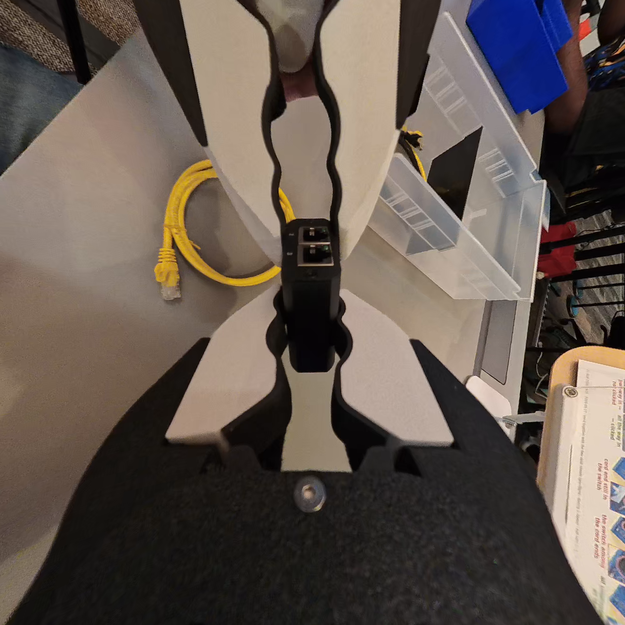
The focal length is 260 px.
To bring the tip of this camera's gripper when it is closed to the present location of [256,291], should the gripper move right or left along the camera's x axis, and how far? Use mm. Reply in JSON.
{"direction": "left", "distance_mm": 54}

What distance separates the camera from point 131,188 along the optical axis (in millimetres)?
206

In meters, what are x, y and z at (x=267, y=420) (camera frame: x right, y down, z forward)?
(-0.012, 0.028, 0.068)

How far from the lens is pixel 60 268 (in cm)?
18.0

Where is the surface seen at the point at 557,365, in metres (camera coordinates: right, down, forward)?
(0.318, 0.069, 0.341)

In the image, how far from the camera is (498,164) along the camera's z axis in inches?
15.74

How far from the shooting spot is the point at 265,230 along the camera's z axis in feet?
0.366

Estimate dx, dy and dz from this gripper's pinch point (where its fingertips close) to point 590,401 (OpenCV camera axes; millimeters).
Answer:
(327, 115, 165)

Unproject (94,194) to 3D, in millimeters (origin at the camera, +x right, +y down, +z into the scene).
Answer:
(-160, -87, 193)

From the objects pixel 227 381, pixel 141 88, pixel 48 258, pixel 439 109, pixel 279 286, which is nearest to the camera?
pixel 227 381

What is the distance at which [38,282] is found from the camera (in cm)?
17.4

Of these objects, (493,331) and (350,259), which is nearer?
(350,259)

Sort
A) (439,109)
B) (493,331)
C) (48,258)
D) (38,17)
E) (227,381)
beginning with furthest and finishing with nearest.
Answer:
(38,17) > (493,331) > (439,109) > (48,258) > (227,381)

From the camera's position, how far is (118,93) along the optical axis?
20.5cm

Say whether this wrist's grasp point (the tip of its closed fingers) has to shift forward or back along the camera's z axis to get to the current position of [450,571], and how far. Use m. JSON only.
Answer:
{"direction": "back", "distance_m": 0.102}

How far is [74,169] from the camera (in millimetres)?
188

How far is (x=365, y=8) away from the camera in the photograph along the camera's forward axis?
8.3 centimetres

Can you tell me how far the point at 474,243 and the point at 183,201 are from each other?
0.290m

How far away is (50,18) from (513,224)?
1.273m

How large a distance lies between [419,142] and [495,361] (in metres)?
0.403

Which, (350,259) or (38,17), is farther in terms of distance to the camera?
(38,17)

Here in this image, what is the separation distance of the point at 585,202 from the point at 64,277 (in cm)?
164.8

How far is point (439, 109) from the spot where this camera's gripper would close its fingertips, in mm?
386

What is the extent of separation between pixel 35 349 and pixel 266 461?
195 millimetres

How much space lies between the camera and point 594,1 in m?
2.092

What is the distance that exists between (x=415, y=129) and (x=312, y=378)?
0.390 metres
